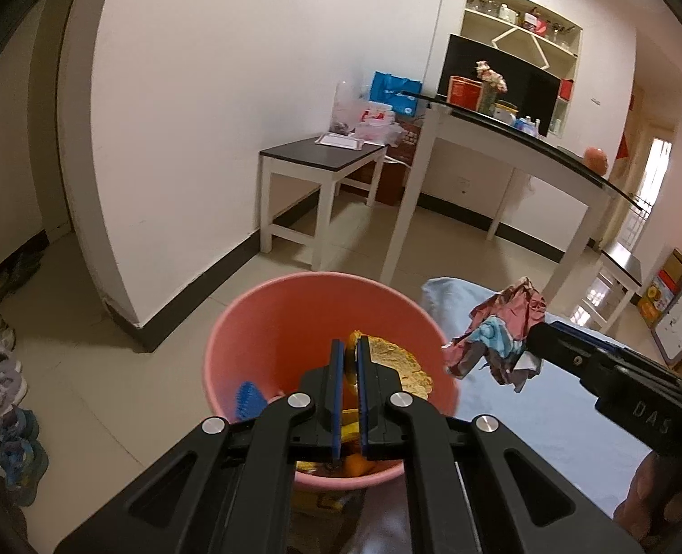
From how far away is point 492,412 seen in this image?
0.765ft

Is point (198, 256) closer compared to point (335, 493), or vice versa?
point (335, 493)

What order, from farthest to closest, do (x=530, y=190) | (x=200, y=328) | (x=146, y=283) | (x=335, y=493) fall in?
(x=530, y=190) → (x=200, y=328) → (x=146, y=283) → (x=335, y=493)

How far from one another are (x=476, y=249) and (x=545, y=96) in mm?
1114

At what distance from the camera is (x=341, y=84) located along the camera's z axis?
127.5 centimetres

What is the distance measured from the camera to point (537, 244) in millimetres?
1769

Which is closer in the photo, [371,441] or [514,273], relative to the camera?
[371,441]

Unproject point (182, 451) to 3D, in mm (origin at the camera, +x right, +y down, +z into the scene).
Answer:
(-41, 45, 52)

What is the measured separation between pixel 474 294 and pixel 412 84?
1692 millimetres

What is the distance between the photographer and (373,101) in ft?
5.148

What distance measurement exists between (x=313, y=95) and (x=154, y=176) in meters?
0.894

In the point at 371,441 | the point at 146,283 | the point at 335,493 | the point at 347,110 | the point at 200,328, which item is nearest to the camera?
the point at 371,441

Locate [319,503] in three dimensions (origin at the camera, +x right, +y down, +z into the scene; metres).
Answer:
(-0.033, 0.319, 0.294)

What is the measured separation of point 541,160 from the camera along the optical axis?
591mm

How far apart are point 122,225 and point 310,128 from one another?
3.355 feet

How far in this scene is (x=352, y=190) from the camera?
191.1cm

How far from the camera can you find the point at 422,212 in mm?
1881

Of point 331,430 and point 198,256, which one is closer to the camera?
point 331,430

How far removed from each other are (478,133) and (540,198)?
1450 millimetres

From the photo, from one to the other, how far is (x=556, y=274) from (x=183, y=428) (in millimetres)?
1253

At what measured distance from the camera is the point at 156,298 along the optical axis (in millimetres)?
691

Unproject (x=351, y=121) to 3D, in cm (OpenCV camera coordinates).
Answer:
(6.0, -93.6, 149.5)

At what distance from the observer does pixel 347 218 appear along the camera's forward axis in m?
1.607
